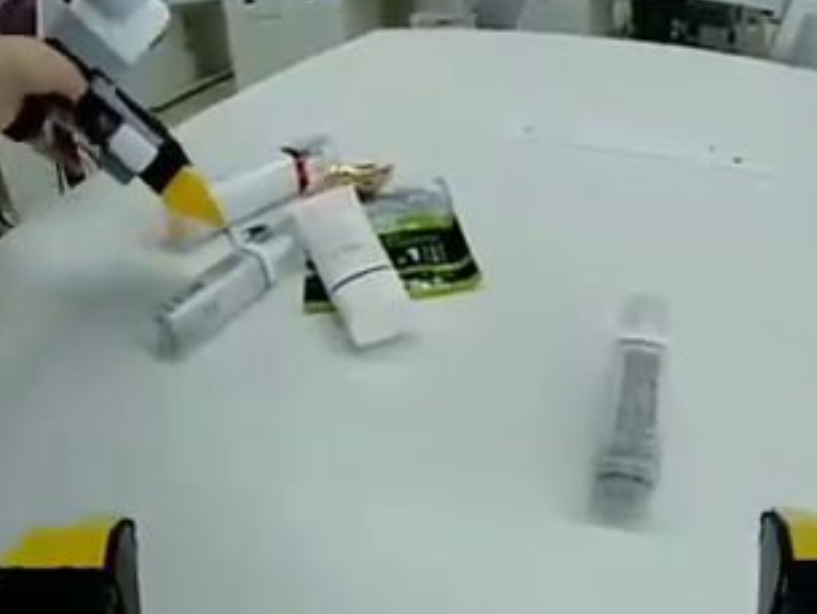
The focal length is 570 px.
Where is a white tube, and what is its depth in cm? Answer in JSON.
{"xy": [330, 223], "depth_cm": 40.6}
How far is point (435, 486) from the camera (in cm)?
24.7
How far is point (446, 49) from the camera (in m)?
0.97
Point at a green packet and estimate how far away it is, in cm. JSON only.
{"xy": [413, 218], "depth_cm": 44.2}
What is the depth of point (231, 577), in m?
0.21
